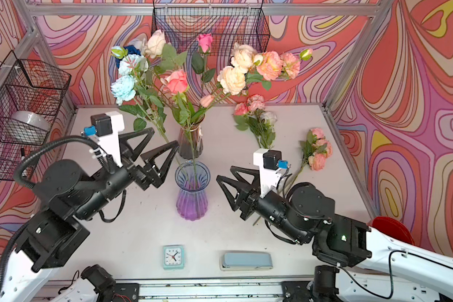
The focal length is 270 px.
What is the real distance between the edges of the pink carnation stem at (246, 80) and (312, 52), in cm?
18.6
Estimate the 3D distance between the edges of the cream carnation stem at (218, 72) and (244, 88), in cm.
8.4
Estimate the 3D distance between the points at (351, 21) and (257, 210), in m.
0.86
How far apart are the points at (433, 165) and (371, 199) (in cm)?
30.4
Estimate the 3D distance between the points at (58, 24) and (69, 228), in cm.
81.9
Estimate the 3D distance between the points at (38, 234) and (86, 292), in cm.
28.1
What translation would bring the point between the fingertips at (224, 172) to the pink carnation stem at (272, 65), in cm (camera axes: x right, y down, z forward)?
13.8, -26.6, 9.2
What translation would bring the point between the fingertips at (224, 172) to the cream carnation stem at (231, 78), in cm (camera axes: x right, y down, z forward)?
3.2, -23.5, 10.2
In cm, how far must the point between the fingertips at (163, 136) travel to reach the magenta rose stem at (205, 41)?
38.6
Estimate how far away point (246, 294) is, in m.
0.76
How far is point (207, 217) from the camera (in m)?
0.90
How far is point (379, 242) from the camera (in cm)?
47.0
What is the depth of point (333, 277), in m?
0.65
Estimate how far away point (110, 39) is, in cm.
103.2
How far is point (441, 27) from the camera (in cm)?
72.3
